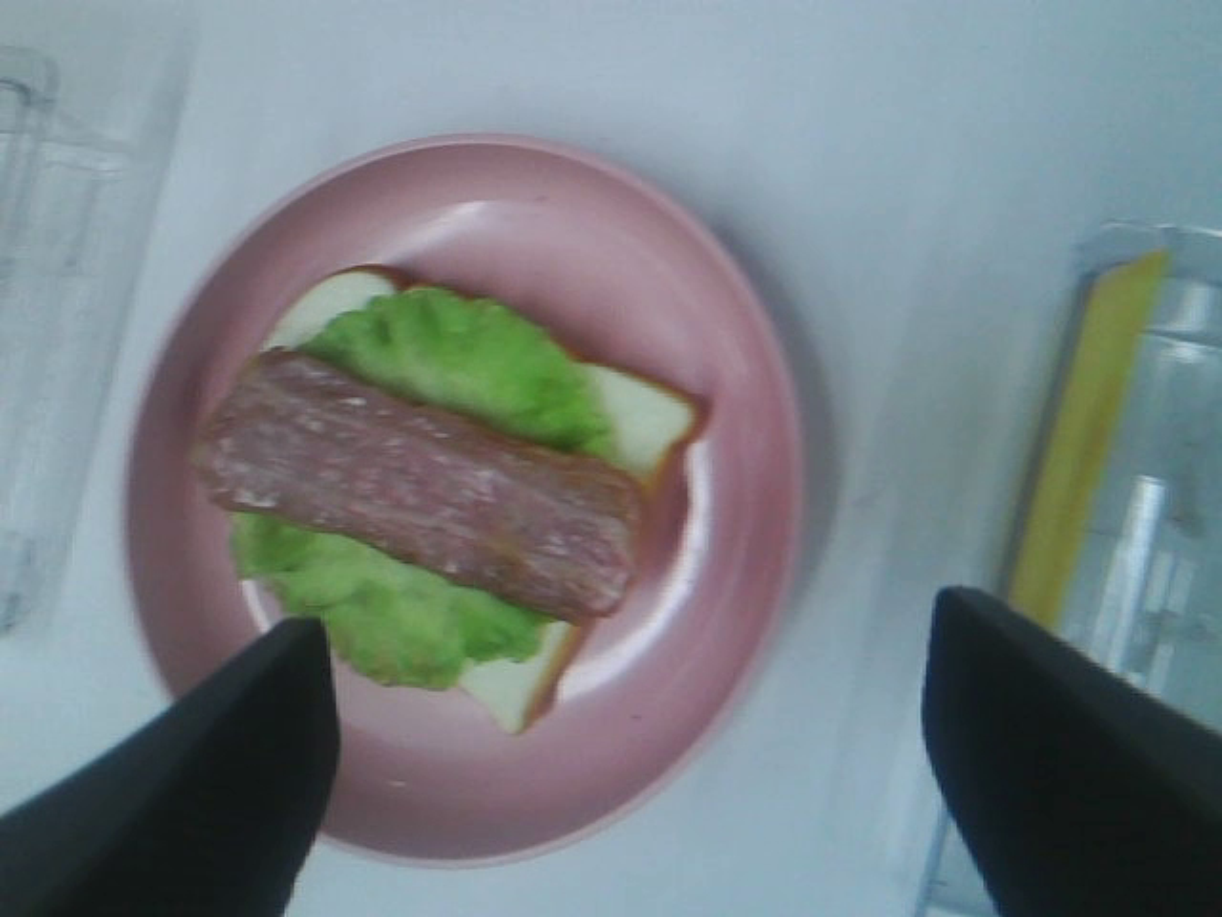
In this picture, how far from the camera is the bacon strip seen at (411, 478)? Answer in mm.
278 millimeters
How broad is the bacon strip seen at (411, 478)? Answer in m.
0.046 meters
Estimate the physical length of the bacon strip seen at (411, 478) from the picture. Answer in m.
0.134 meters
